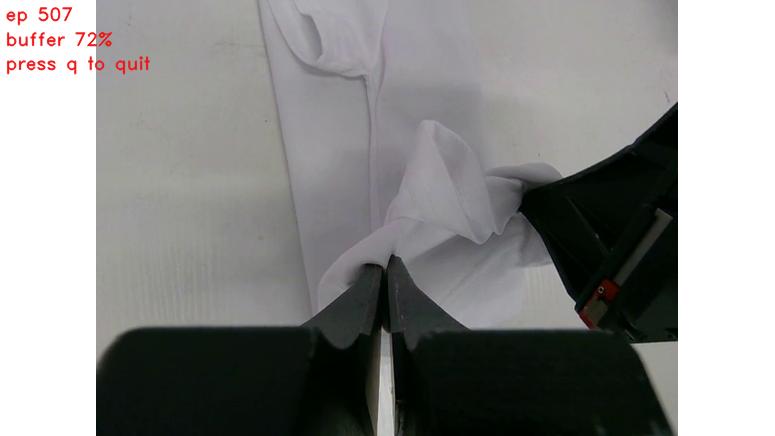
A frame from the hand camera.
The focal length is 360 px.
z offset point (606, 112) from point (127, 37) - 3.0 in
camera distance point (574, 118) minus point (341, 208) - 2.0 in
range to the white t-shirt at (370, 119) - 10.7 in
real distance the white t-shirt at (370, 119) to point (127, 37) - 6.9 in
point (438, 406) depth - 1.1 in
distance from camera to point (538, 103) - 12.0 in
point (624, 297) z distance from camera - 4.9 in
